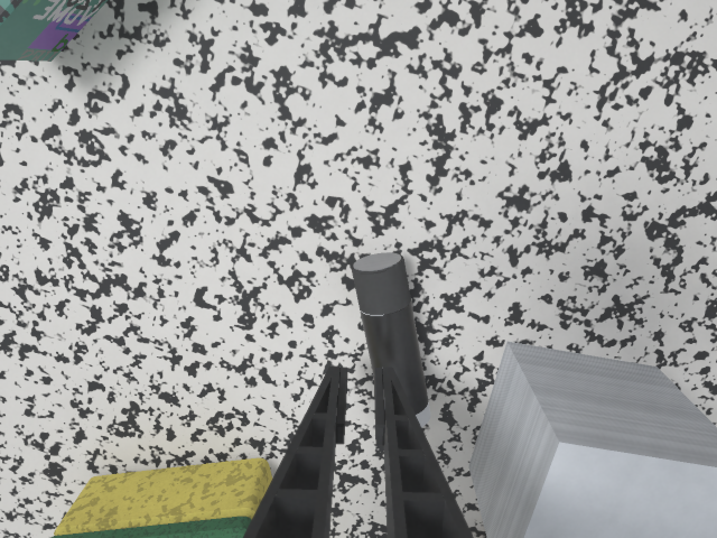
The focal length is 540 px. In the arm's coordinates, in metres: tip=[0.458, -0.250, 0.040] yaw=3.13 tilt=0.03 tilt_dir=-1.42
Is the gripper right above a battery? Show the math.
Battery: at (391, 324)
Spot straight below the gripper: (361, 340)
Gap right in the image ≈ 0.008 m
Gap up in the image ≈ 0.012 m
Image right, in the arm's axes = (cos(yaw), sin(yaw)) = (cos(3.13), sin(3.13)) = (-1.000, 0.012)
Image up, in the arm's axes = (-sin(yaw), cos(yaw)) = (-0.012, -1.000)
Move = gap right × image right + gap up × image up = 0.008 × (-1.000, 0.012) + 0.012 × (-0.012, -1.000) = (-0.008, -0.012) m
Goal = tip + move = (0.458, -0.250) + (-0.008, -0.012) = (0.450, -0.262) m
Length of the move = √((-0.008)² + (-0.012)²) = 0.014 m
Lined up (within 0.02 m)? 0.014 < 0.02, so yes
